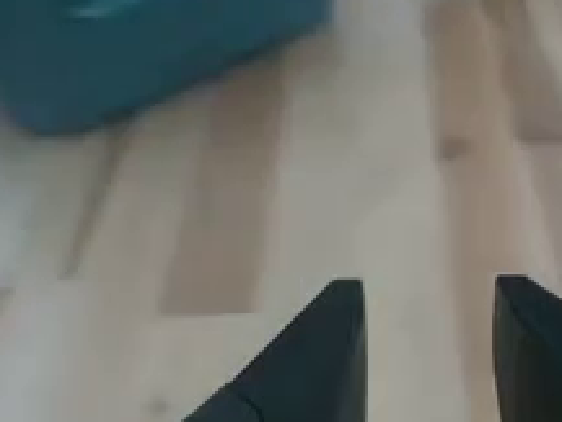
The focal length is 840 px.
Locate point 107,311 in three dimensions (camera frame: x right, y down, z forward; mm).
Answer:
(-78, 46, 395)

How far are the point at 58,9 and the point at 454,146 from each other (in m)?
0.225

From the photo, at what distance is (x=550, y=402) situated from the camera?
0.271 ft

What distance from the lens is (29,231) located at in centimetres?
44.9

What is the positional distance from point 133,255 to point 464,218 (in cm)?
16.4

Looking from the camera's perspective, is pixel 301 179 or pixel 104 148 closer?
pixel 301 179

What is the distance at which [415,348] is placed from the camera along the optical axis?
35.1 centimetres

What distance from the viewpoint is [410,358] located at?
1.137 feet

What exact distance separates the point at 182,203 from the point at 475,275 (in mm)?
161

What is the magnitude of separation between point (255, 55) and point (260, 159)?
121 mm

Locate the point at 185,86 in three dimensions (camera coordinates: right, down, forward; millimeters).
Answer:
(-60, -79, 539)

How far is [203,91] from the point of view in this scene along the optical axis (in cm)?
53.9

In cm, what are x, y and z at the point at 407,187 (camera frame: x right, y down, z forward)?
(6.6, -1.2, 43.4)

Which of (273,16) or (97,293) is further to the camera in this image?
(273,16)

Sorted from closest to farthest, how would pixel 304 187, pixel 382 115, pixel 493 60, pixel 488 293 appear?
pixel 488 293 < pixel 304 187 < pixel 382 115 < pixel 493 60

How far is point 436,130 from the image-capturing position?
471 mm

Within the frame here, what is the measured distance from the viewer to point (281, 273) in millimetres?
399

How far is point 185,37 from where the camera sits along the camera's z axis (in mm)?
514

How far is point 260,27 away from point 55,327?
0.813ft

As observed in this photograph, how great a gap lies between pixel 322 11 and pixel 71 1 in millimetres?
198

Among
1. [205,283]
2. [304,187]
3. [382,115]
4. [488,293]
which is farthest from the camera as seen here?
[382,115]

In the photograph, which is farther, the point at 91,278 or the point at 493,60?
the point at 493,60

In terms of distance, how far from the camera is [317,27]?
582mm
